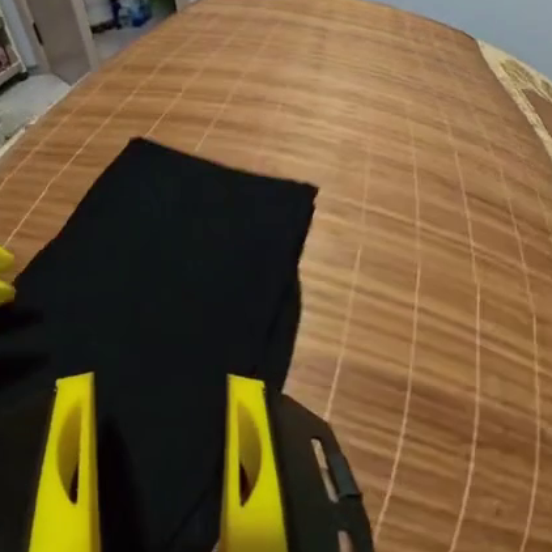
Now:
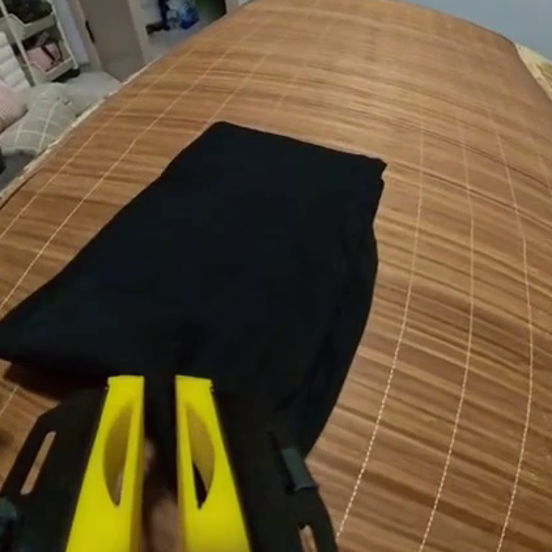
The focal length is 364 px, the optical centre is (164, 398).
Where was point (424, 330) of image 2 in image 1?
[351, 417]
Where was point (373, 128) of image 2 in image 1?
[313, 155]
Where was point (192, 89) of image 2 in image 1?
[117, 115]
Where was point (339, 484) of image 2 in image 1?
out of view
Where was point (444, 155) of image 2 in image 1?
[392, 184]
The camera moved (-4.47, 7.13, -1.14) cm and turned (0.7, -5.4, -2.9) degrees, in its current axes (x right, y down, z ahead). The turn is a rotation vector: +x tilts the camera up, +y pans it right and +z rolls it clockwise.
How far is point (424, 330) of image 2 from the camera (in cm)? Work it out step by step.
Match in image 1: (351, 417)
Lens distortion: too large to triangulate
Estimated depth: about 22.5 cm
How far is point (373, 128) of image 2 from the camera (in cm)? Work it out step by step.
Match in image 1: (313, 155)
Lens distortion: too large to triangulate
Estimated depth: about 31.4 cm
